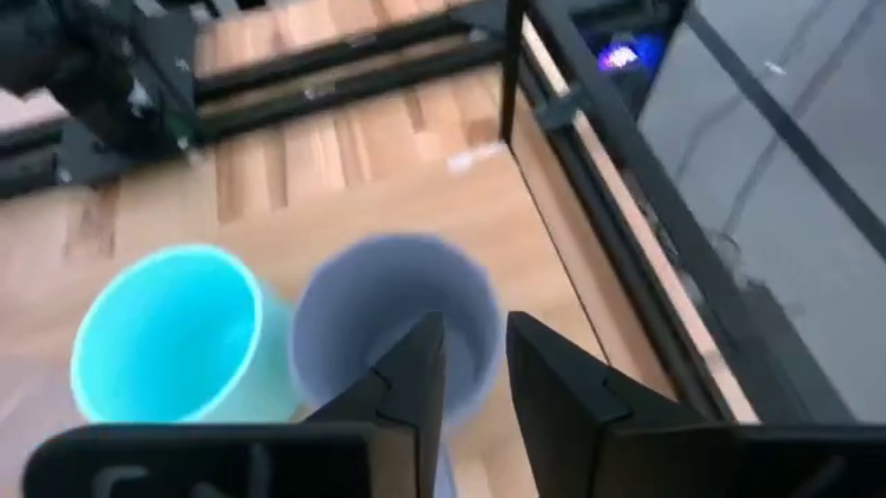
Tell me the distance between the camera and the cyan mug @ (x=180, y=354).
I'd say 237 millimetres.
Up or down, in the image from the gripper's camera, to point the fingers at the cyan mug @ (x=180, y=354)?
Looks like down.
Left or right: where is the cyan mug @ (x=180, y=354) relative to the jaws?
The cyan mug @ (x=180, y=354)? left.
